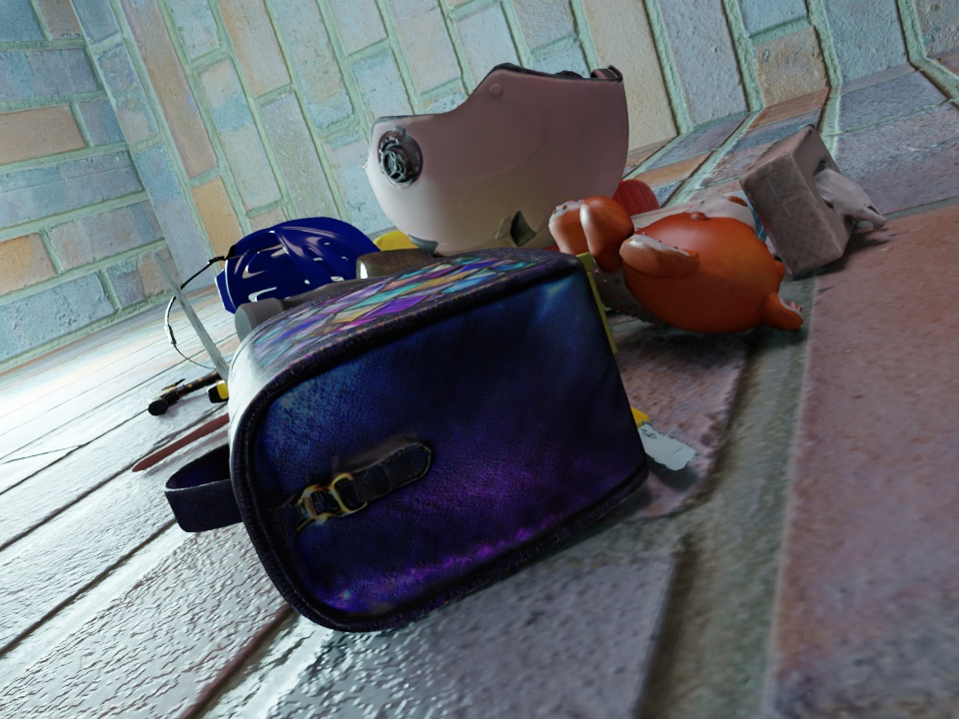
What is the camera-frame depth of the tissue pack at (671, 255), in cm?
79.6
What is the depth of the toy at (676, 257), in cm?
62.9
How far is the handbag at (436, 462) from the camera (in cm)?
47.4
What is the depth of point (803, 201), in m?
0.716
